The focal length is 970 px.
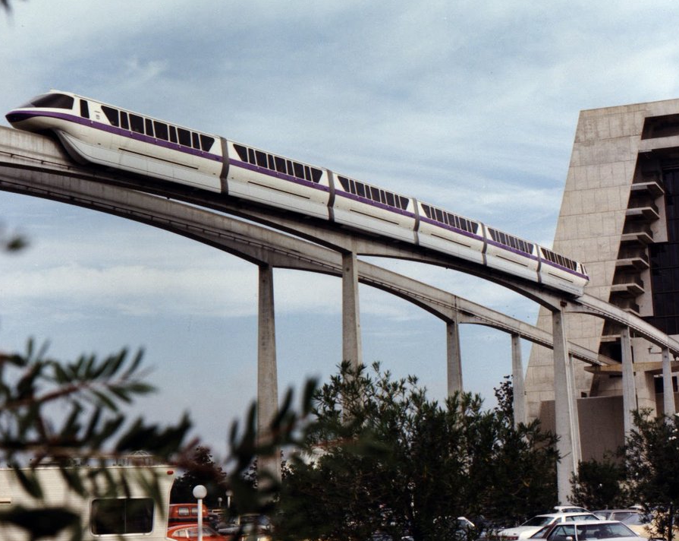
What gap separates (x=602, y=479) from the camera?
5217 centimetres

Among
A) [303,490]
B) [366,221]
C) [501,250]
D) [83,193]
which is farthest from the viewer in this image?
[501,250]

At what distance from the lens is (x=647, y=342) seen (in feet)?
265

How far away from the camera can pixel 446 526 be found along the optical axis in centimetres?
1800

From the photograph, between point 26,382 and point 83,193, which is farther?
point 83,193

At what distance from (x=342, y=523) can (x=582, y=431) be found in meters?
65.8

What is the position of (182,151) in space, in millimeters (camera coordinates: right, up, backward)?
(-5059, 3825, -31156)

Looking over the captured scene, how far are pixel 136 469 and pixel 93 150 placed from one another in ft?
90.5

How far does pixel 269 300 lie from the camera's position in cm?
4054

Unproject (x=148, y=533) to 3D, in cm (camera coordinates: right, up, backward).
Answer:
(-278, -382, -1425)

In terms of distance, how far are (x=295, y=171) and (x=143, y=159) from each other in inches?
294

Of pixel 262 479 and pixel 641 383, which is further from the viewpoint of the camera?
pixel 641 383

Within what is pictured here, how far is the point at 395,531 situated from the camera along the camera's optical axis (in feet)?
58.8

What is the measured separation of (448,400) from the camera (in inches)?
755

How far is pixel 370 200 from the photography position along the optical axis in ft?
130

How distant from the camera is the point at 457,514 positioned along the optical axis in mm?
18106

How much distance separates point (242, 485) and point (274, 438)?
19 cm

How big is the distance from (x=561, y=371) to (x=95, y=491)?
60733mm

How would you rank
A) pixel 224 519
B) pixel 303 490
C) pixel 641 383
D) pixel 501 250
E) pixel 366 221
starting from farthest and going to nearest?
pixel 641 383
pixel 501 250
pixel 366 221
pixel 303 490
pixel 224 519

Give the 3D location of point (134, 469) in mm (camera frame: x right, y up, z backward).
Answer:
(-522, -505, -2487)

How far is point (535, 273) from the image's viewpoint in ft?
170

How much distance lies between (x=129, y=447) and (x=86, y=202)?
30713 millimetres

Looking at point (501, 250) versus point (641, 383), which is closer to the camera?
point (501, 250)
